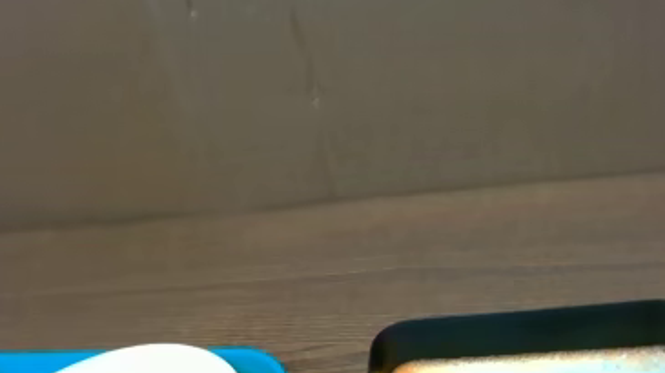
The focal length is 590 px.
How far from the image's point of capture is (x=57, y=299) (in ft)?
1.875

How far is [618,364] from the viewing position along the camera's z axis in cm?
32.4

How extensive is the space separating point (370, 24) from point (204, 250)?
27.9 centimetres

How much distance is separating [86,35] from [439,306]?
0.467 meters

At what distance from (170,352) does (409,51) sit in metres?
0.353

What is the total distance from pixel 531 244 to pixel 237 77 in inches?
13.20

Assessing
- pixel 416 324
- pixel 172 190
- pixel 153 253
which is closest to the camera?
pixel 416 324

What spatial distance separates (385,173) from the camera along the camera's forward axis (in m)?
0.636

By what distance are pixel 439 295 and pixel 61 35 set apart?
48.7 cm

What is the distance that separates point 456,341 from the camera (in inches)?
13.81

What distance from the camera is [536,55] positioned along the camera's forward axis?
1.825 ft

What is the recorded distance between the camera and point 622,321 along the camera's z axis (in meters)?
0.331

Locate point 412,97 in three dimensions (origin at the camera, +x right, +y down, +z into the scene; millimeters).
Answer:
(80, -88, 595)

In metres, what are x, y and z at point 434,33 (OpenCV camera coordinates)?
(0.096, -0.143, 0.567)

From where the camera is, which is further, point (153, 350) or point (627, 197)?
point (627, 197)

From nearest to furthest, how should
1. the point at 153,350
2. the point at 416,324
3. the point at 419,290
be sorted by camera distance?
the point at 416,324
the point at 153,350
the point at 419,290

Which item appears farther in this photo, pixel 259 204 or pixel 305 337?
pixel 259 204

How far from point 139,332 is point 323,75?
0.302 metres

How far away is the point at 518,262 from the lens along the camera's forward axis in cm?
47.3

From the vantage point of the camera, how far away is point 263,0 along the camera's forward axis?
58.5 cm

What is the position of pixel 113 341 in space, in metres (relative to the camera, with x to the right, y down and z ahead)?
(-0.181, 0.128, 0.480)

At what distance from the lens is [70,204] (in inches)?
29.20

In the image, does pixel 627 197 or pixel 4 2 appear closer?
pixel 627 197
